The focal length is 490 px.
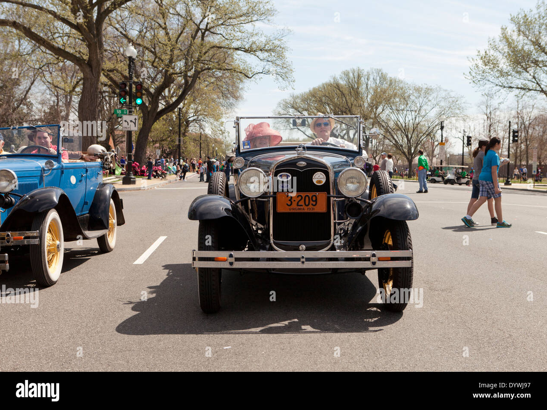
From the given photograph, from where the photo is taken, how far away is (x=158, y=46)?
90.5 feet

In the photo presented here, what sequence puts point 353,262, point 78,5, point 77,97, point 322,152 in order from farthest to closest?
point 77,97 > point 78,5 > point 322,152 > point 353,262

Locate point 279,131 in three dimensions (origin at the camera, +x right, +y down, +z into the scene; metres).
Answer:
(0.08, -0.96, 6.50)

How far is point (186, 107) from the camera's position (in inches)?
1790

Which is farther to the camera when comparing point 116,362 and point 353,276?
point 353,276

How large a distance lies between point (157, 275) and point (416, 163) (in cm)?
1844

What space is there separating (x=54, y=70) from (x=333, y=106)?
36783mm

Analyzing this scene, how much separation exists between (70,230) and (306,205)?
324 cm

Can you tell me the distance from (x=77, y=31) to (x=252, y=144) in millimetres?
17689

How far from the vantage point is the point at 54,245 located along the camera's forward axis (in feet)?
18.4

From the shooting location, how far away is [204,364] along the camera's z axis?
3219 millimetres

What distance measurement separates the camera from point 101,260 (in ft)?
22.4

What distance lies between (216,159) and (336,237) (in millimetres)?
28740

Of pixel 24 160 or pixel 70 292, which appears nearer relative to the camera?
pixel 70 292

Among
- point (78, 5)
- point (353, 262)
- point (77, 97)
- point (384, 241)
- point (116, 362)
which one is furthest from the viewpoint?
point (77, 97)

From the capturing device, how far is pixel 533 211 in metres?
14.0

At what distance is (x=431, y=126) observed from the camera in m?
59.9

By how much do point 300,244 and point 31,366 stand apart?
2399 millimetres

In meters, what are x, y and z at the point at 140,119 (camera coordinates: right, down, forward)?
(-13.21, -8.55, 49.15)

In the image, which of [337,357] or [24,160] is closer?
[337,357]

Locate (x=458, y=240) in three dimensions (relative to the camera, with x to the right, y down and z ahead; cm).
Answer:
(320, 61, 855)

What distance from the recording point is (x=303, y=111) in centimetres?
6181

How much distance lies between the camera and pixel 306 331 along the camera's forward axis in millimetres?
3910
